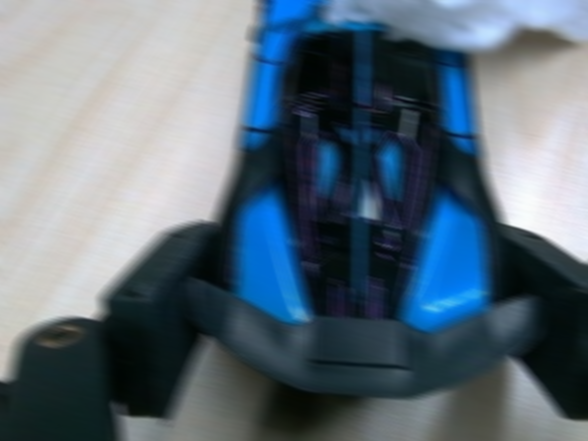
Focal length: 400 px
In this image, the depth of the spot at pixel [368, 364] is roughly 6.2cm.
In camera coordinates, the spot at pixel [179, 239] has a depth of 8.3cm.
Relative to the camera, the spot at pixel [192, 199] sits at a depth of 12.8cm.
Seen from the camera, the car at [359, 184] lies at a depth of 7.8cm.
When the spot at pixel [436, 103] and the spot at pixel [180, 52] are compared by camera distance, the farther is the spot at pixel [180, 52].
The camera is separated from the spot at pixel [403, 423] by 9.4cm.
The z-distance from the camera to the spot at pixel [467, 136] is 8.5cm.
